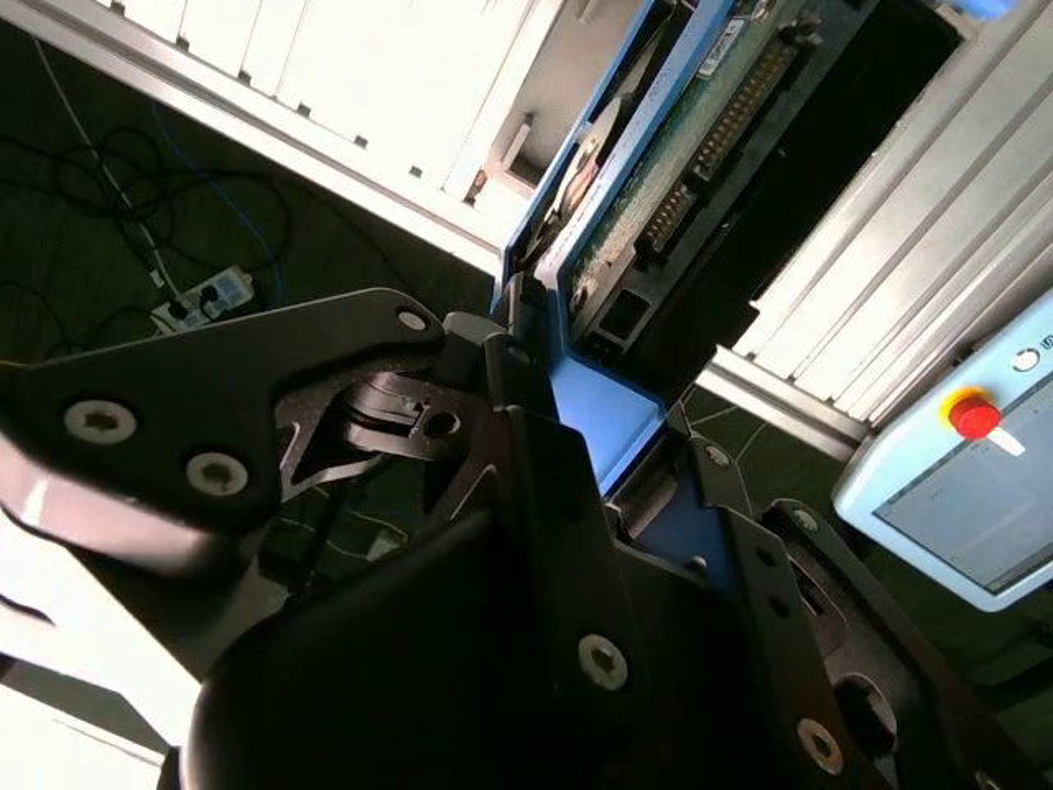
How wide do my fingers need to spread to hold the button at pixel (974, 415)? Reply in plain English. About 2.8 cm, judging by the image.
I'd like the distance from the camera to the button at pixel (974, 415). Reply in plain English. Somewhere near 45.3 cm.
